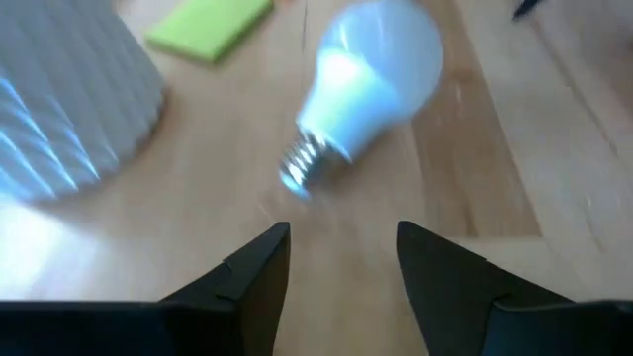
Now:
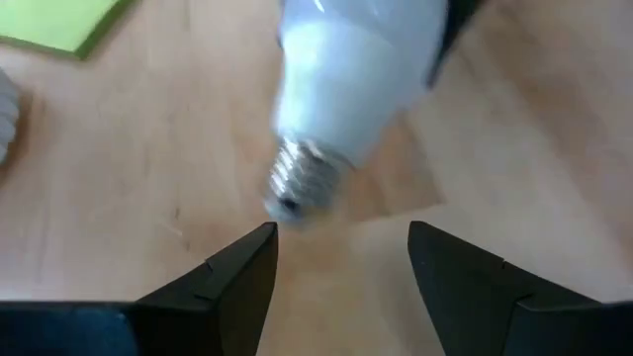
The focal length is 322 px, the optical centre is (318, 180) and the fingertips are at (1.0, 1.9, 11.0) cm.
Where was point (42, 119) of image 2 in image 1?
[178, 110]
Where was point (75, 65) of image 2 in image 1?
[209, 69]
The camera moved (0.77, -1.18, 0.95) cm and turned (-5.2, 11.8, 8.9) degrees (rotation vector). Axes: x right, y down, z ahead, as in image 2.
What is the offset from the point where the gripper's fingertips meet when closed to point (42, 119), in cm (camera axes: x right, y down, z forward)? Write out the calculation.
Same point in image 1: (178, 110)
Lens distortion: small, but there's too little parallax to triangulate reliably
Depth ≈ 15.2 cm
Right of the camera ≈ -13.3 cm
Down from the camera ≈ -3.0 cm
Offset = (right, down, depth) − fingertips = (-13.3, -3.0, 15.2) − (1.0, 1.9, 11.0) = (-14.3, -4.9, 4.2) cm
Between the fingers? no
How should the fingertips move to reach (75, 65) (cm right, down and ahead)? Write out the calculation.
Same point in image 1: (209, 69)
Lens distortion: small, but there's too little parallax to triangulate reliably
Depth ≈ 16.5 cm
Right of the camera ≈ -12.7 cm
Down from the camera ≈ -6.0 cm
Offset = (right, down, depth) − fingertips = (-12.7, -6.0, 16.5) − (1.0, 1.9, 11.0) = (-13.7, -7.9, 5.5) cm
Between the fingers? no
